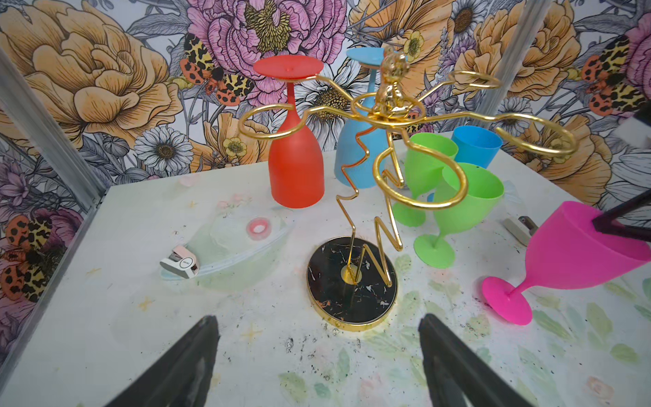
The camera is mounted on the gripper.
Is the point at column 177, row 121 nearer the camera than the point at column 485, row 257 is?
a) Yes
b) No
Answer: b)
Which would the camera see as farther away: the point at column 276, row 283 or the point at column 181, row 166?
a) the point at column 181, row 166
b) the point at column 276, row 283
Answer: a)
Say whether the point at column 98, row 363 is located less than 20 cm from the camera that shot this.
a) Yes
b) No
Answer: b)
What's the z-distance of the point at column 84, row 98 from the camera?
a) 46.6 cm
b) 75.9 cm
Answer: a)
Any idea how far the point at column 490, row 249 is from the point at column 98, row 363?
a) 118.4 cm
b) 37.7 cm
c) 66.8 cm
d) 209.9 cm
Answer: c)
